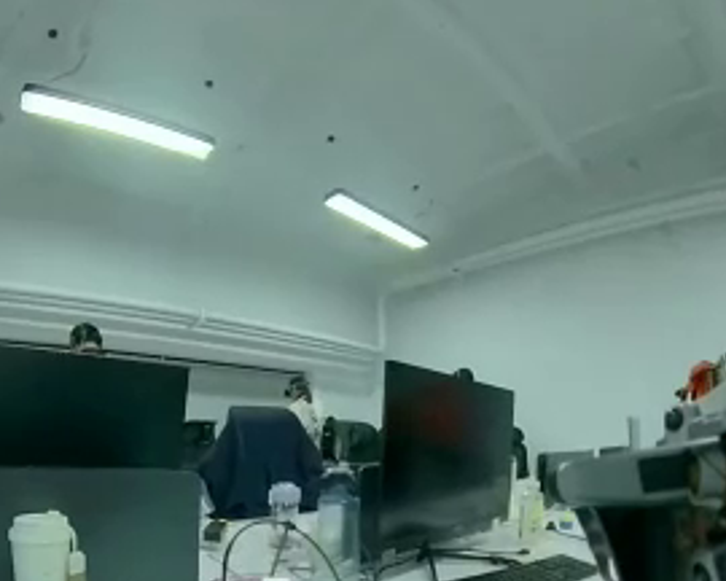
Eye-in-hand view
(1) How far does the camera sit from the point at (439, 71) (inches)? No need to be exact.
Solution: around 111 inches
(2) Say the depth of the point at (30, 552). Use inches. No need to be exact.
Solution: around 12 inches
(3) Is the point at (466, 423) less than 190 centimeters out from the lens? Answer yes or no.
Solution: yes
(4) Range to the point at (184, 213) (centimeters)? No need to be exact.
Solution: around 359 centimeters
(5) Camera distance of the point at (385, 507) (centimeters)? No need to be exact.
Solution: around 69 centimeters
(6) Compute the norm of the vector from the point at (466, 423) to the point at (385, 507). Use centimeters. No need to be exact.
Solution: around 33 centimeters
